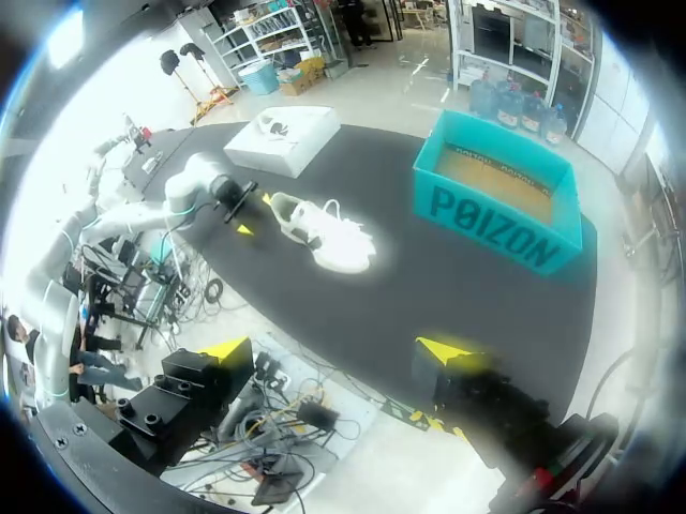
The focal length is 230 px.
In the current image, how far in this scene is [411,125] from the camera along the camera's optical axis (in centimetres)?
178.1

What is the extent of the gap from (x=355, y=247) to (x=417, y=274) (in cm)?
15.1

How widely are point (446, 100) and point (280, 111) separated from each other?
216.5 cm

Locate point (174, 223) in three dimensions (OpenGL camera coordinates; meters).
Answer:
(-0.513, 0.116, -0.580)

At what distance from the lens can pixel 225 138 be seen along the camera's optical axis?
1009 mm

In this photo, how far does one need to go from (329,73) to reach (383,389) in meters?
3.69

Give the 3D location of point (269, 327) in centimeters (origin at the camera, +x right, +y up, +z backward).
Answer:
(-41.5, -42.3, -133.4)

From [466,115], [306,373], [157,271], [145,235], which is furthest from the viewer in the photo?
[145,235]

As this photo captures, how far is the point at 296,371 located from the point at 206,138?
1.49 meters

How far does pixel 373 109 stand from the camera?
6.586 ft

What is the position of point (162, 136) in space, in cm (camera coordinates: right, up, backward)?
(-203.3, 144.5, -176.9)

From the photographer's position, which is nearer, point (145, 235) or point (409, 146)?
point (409, 146)

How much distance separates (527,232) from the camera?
32.3 centimetres

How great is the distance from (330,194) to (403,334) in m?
0.42

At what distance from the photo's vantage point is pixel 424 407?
0.36 metres

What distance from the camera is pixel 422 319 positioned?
436 millimetres

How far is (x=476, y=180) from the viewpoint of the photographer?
517mm

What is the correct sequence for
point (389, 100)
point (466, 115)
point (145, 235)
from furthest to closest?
point (145, 235) > point (389, 100) > point (466, 115)

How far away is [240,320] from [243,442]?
0.84 metres

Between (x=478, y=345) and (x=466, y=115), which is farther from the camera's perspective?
(x=466, y=115)

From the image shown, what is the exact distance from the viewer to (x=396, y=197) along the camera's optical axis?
1.864 feet

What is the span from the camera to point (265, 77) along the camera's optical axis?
264.7 cm

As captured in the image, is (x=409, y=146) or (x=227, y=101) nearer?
(x=409, y=146)
